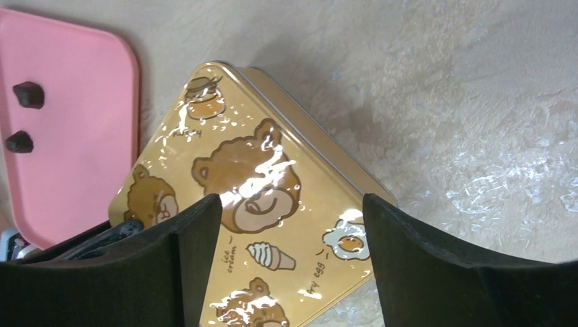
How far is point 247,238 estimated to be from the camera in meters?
0.221

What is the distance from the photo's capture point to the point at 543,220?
0.203m

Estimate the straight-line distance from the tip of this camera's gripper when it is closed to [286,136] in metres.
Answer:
0.052

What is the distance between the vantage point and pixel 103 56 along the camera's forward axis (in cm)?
29.7

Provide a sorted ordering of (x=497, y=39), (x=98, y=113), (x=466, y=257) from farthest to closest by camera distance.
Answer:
(x=98, y=113) > (x=497, y=39) > (x=466, y=257)

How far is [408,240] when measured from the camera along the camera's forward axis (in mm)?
89

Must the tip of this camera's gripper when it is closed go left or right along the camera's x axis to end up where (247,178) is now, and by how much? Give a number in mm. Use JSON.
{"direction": "left", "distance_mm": 32}

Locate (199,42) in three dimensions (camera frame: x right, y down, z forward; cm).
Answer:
(-8.4, -11.1, 25.8)

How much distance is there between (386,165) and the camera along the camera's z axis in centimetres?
23.1

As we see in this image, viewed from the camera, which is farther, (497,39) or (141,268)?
(497,39)

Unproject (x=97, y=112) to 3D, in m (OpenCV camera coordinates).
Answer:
(-0.216, -0.061, 0.321)

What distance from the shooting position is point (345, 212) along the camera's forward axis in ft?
0.616

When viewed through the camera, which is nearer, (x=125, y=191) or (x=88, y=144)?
(x=125, y=191)

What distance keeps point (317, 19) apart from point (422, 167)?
0.135m

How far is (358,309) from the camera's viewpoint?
0.900 feet

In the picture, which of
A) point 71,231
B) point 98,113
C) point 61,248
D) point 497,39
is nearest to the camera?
point 497,39

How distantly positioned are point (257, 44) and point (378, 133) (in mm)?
121

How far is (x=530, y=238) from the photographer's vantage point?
0.686 ft

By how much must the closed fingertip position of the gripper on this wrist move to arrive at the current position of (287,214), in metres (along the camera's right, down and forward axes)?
(-0.003, 0.017, 0.054)

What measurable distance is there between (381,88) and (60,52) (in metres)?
0.339

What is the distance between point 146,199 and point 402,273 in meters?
0.224

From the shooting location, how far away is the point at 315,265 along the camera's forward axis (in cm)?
20.6

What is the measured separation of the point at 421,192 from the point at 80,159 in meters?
0.377

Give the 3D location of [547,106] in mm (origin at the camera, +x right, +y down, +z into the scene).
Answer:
(161, -39, 186)

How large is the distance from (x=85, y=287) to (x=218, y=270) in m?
0.195

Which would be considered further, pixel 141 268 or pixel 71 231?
pixel 71 231

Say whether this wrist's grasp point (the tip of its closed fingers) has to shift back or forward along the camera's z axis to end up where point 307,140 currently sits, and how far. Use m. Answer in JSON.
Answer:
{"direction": "forward", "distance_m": 0.037}
